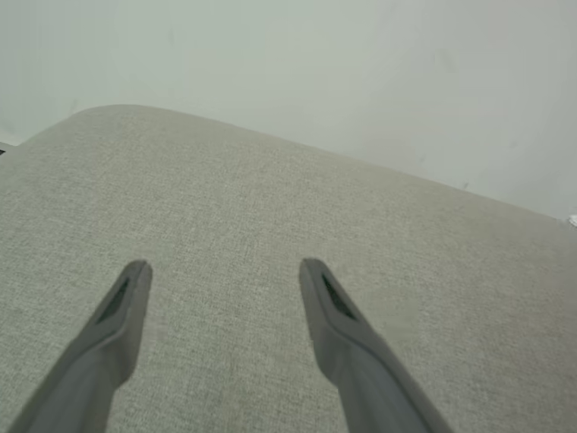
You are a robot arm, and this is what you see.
distance from camera to point (515, 70) - 60.9 cm
point (236, 78) depth from viewpoint - 63.6 cm
Euclidean distance point (157, 4) to point (236, 78) - 17.3 cm
camera range to point (557, 361) - 23.3 cm
measured depth of point (157, 4) - 57.1 cm
3D distance between point (571, 361) and point (12, 27) - 86.7 cm
distance camera to point (329, 293) - 9.2 cm
